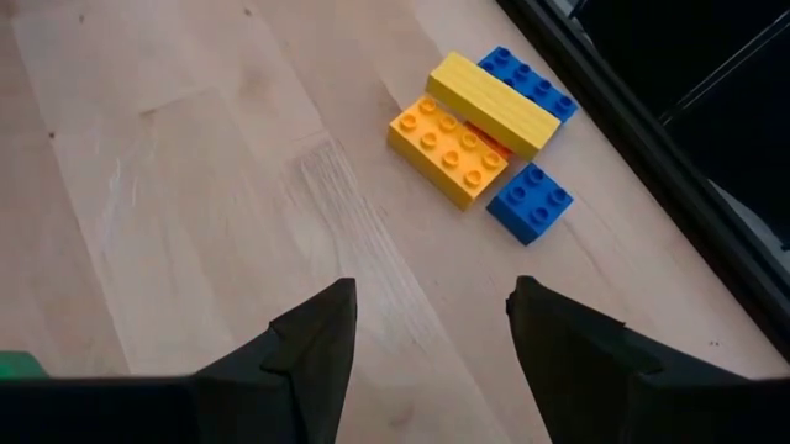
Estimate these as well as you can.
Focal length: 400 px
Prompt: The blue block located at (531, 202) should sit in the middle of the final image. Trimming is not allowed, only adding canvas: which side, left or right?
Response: right

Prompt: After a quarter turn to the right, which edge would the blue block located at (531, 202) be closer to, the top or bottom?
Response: bottom

